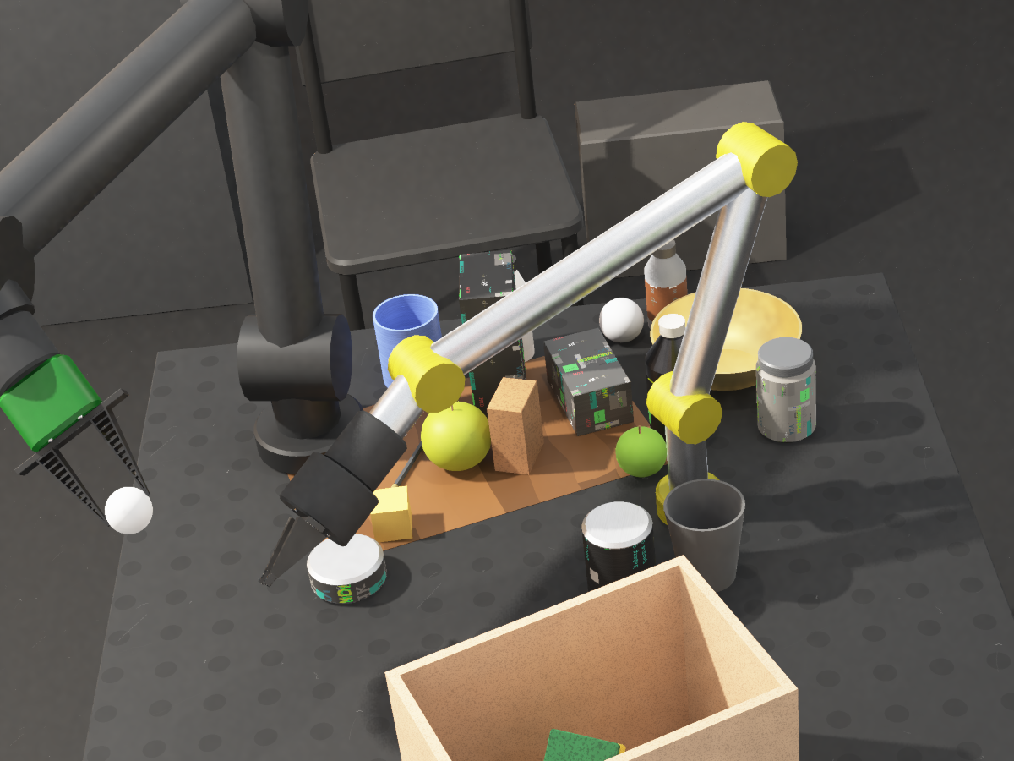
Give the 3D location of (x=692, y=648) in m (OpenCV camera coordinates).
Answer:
(0.175, 0.252, 1.809)

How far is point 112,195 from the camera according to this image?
3805 mm

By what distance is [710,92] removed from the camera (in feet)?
12.561

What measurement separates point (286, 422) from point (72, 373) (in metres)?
0.557

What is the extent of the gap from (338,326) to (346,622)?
36.8 centimetres

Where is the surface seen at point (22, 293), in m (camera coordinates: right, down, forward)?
(-0.447, -0.080, 1.770)

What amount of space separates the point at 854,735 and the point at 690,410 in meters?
0.386

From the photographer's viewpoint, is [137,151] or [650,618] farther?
[137,151]

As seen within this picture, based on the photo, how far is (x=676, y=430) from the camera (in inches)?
80.85

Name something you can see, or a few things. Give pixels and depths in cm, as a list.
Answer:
- jar [786, 390]: 219.8 cm
- ball [128, 510]: 172.3 cm

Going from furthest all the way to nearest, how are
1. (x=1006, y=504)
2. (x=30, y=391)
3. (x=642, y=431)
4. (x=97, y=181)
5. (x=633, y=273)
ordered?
(x=633, y=273), (x=1006, y=504), (x=642, y=431), (x=97, y=181), (x=30, y=391)

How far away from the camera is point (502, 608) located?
2.069 meters

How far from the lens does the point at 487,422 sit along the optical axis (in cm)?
225.1

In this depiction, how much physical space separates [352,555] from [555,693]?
40.2 centimetres

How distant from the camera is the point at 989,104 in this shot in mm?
4330

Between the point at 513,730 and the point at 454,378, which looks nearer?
the point at 513,730

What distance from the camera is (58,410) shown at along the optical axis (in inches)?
68.41

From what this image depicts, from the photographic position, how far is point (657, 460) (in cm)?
219.6
